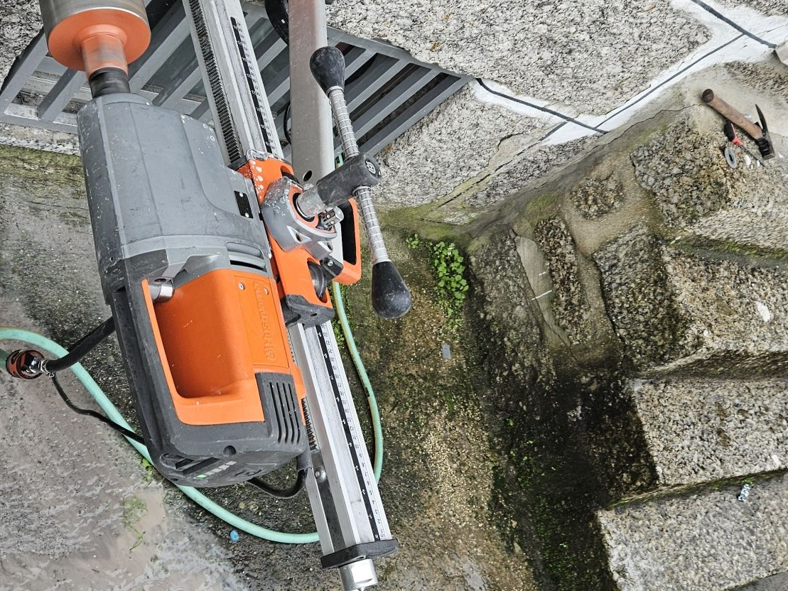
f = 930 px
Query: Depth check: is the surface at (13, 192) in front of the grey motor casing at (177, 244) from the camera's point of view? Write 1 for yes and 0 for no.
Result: 0
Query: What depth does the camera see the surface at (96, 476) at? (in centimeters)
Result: 171.0 cm
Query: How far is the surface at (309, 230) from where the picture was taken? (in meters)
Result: 1.182 m
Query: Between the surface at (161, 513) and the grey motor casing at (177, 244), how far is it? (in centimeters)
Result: 88.8 cm
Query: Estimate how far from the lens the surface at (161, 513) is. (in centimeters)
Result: 175.3 cm
